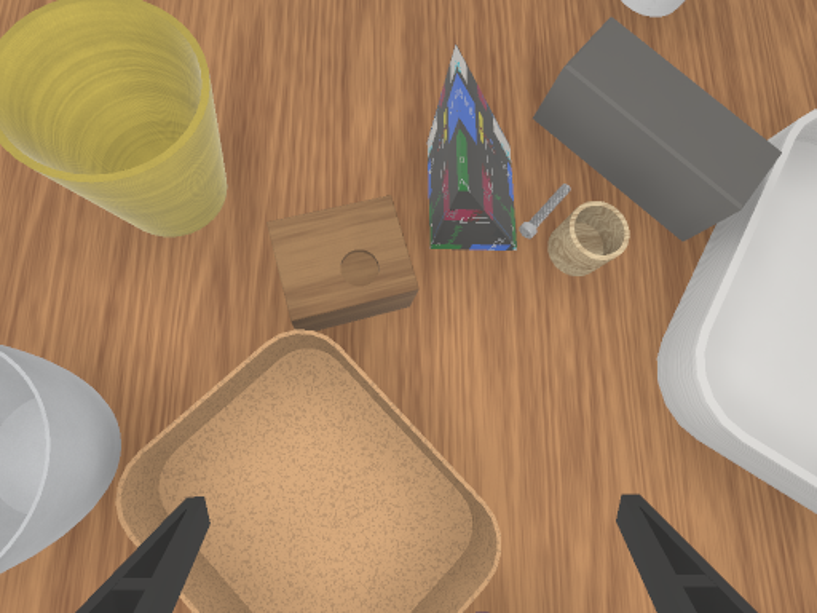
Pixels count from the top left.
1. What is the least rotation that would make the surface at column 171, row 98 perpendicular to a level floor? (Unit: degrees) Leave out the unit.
8
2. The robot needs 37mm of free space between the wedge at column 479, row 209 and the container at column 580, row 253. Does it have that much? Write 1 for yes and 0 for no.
0
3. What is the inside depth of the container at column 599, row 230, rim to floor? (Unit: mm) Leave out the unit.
23
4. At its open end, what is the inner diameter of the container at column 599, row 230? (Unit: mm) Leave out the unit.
27
